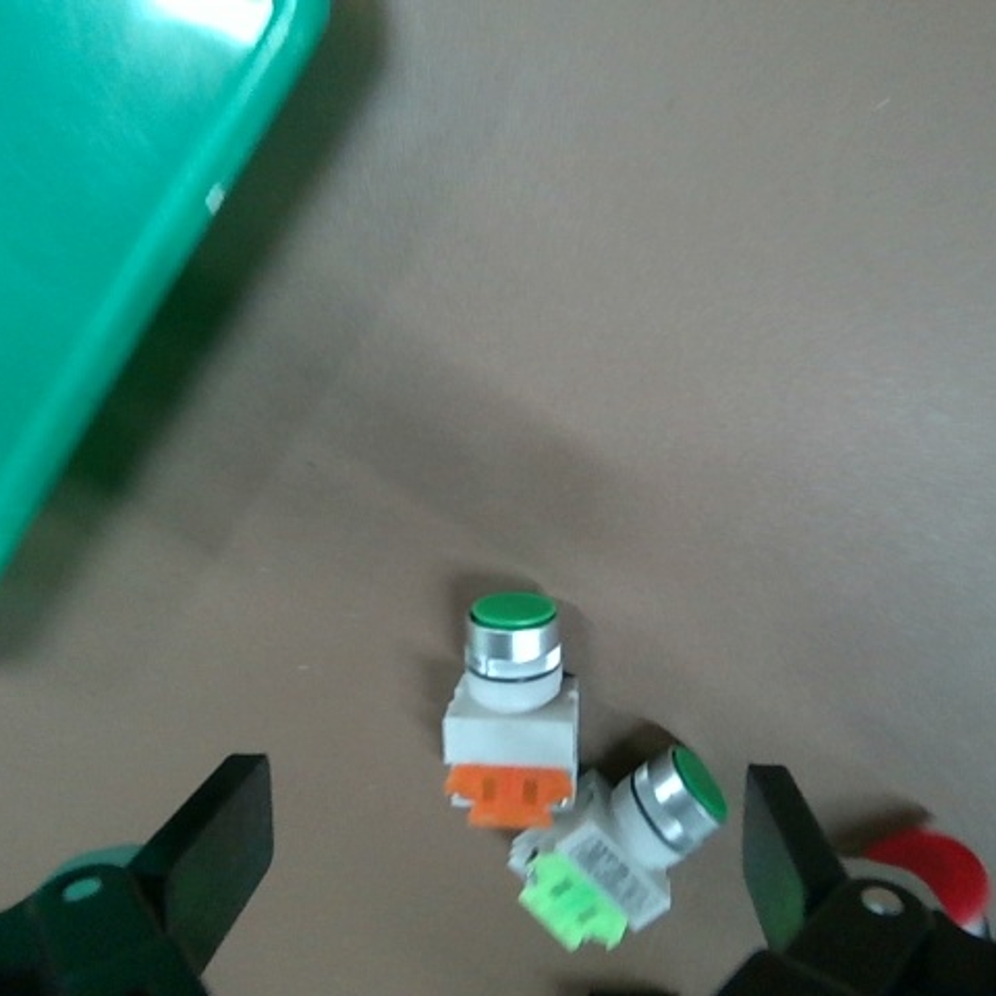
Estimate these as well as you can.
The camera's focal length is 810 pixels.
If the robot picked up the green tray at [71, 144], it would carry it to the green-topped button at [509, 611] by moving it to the right in the frame.
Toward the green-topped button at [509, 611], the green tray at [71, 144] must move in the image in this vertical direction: down.
